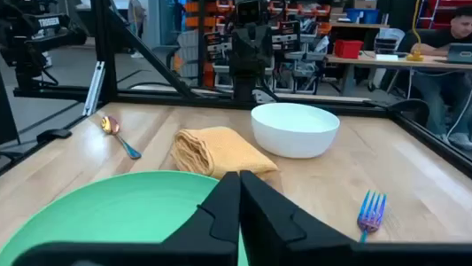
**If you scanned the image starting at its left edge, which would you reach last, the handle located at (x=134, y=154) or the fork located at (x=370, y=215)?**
The fork.

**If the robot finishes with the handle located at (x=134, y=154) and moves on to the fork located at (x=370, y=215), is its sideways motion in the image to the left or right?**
Right.

